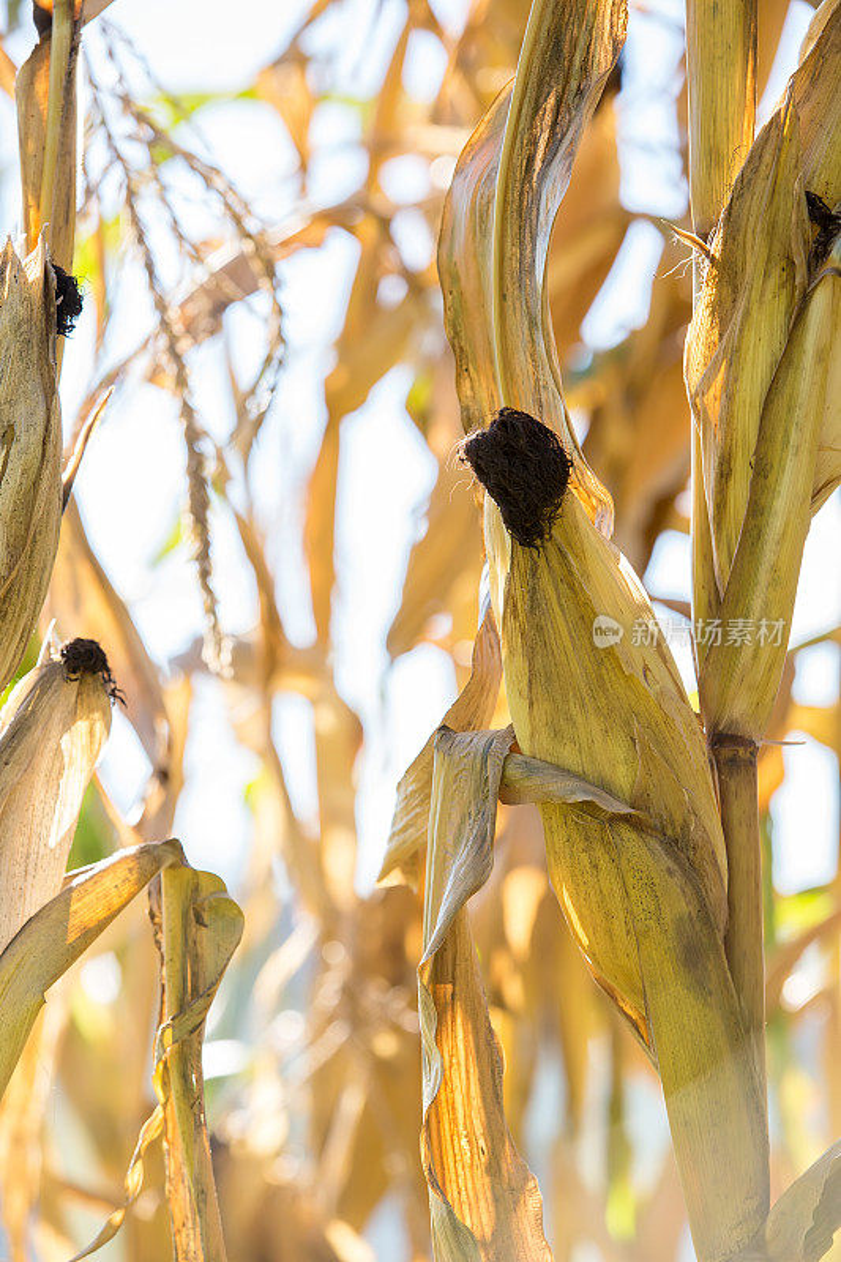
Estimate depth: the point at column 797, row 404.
I'd say 25.4 in.
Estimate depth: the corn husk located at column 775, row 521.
I'd say 25.2 in.
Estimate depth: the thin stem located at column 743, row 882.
I'd say 24.7 in.
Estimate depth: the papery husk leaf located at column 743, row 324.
I'd say 25.7 in.
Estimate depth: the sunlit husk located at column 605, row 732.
I'd say 24.3 in.
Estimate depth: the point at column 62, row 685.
I'd say 27.6 in.
